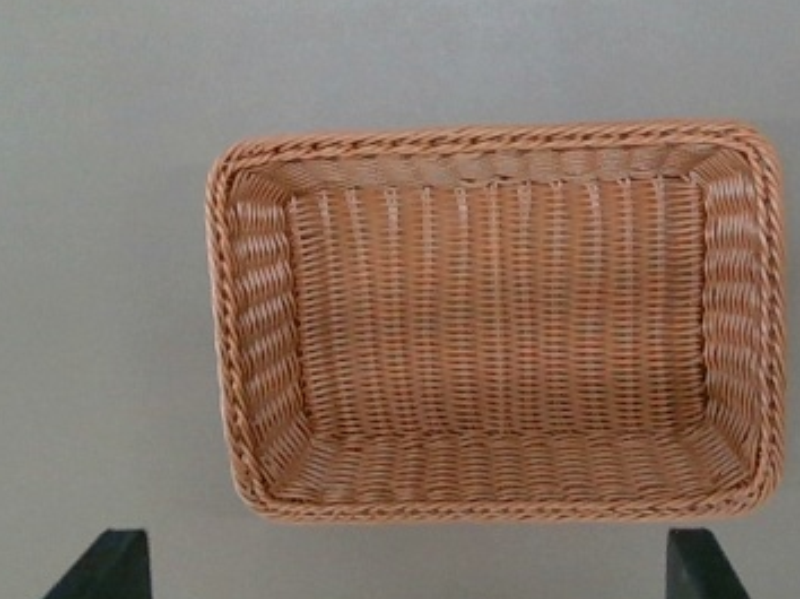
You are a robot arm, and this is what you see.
(1) Left or right of the claw is the brown basket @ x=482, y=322?
Solution: Right
(2) What forward advance puts the fingertips level with the brown basket? A rough figure will do.
Solution: 42 cm
